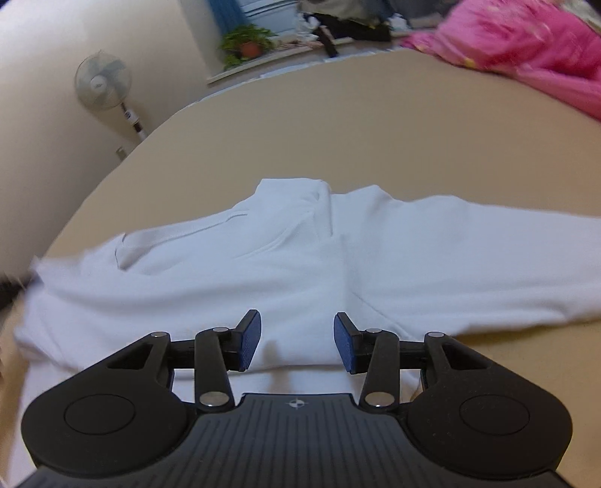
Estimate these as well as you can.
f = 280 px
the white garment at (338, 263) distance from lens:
0.229 m
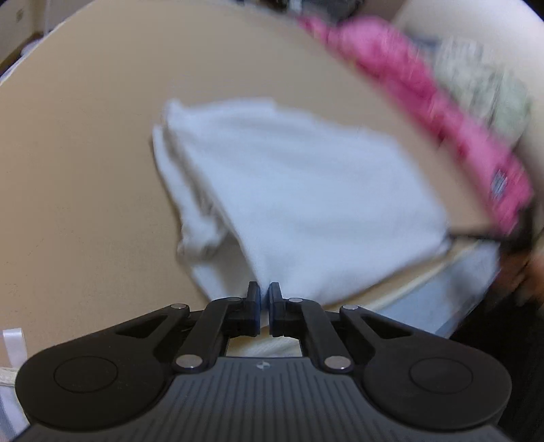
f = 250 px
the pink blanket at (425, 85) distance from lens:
0.959 m
